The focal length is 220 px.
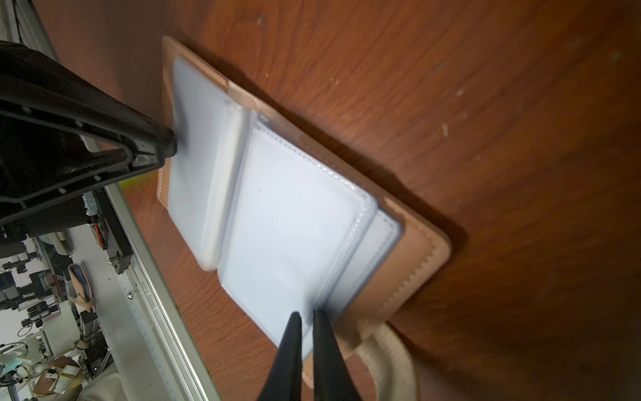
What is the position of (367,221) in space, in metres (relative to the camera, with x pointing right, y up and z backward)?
(0.019, -0.008, -0.073)

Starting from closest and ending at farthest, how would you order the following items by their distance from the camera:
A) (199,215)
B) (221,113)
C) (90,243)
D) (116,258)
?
(221,113)
(199,215)
(116,258)
(90,243)

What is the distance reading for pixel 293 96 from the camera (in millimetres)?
86

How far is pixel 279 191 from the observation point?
0.092 m

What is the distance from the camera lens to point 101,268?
0.399 metres

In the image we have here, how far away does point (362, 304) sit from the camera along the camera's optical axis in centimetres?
8.3

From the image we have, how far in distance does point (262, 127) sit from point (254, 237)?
0.049 m

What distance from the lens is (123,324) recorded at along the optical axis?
1.305ft

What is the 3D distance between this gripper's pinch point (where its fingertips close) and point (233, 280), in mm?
56

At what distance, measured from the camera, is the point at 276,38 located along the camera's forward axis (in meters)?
0.085

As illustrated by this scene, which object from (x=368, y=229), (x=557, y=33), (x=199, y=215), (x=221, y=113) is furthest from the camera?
(x=199, y=215)

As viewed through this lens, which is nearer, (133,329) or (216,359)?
(216,359)

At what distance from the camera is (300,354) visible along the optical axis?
0.247 feet

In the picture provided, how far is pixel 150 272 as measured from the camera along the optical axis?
25.9 cm

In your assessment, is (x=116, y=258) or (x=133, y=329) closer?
(x=116, y=258)

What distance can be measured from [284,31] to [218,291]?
0.153m

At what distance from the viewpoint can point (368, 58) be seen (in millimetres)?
68

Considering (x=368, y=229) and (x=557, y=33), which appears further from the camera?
(x=368, y=229)

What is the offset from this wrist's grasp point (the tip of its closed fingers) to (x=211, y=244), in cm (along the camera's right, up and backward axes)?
(-5.6, 2.3, -3.9)

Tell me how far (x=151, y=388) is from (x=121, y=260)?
0.824 ft

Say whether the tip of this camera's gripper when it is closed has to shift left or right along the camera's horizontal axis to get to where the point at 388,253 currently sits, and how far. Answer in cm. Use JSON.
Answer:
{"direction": "right", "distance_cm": 2.7}

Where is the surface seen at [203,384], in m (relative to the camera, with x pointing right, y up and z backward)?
(-0.109, -0.187, -0.238)

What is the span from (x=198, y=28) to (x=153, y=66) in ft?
0.184

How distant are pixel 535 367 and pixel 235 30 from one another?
14.7 cm

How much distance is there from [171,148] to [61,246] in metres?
0.714

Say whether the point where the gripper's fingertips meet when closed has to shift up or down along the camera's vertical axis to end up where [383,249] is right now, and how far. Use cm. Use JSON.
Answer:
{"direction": "up", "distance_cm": 3.4}

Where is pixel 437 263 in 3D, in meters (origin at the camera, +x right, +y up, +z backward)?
(0.038, -0.019, -0.066)
